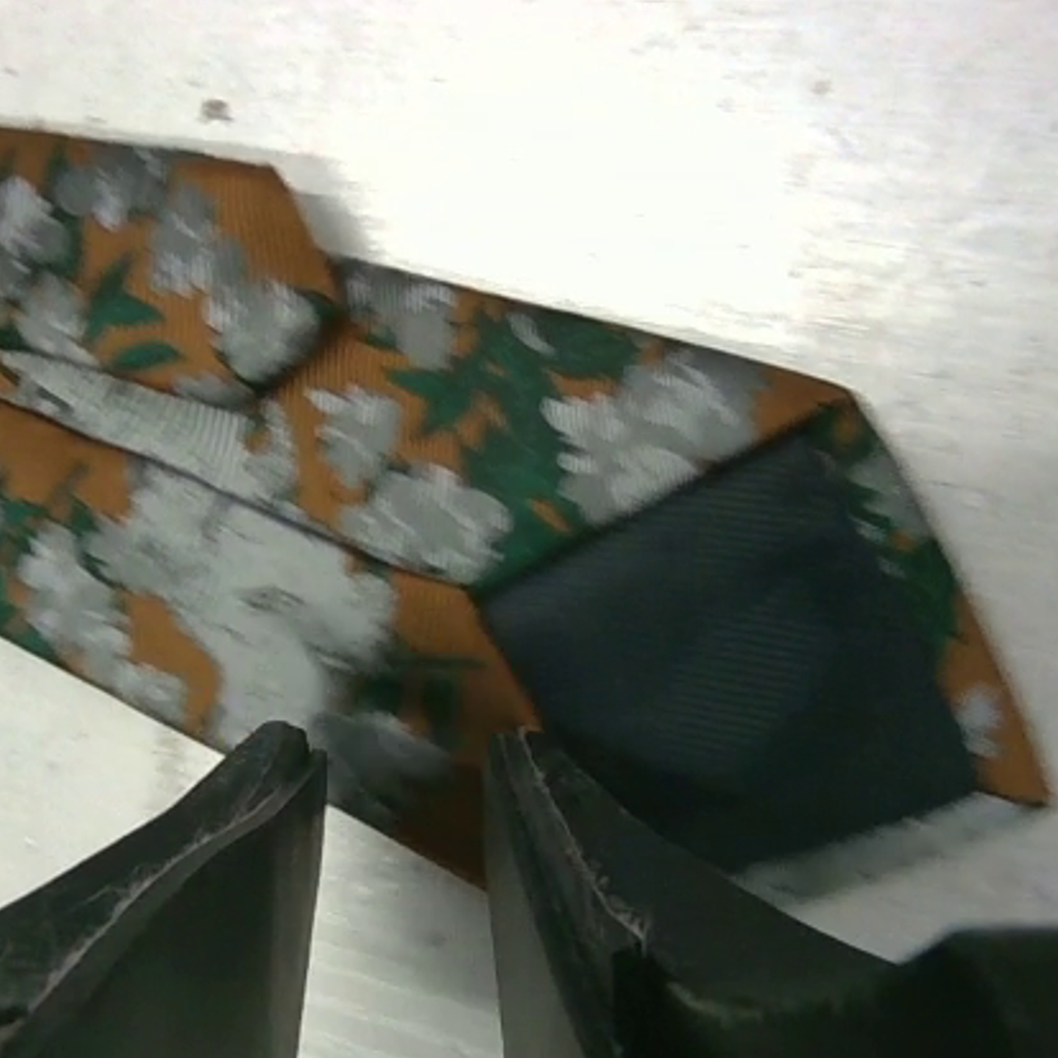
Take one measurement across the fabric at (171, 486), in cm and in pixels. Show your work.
Actual size: about 7.9 cm
Endpoints: (112, 691), (265, 169)
Size in pixels = sqrt((265 - 112)^2 + (691 - 169)^2) = 544 px
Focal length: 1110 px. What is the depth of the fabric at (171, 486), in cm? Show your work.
Depth = focal length * actual size / size in pixels = 1110 * 7.9 / 544 = 16.1 cm
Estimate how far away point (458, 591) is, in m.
0.148
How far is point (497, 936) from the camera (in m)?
0.149
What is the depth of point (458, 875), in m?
0.158
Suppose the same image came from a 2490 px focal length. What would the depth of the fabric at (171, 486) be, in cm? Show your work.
Depth = focal length * actual size / size in pixels = 2490 * 7.9 / 544 = 36.2 cm
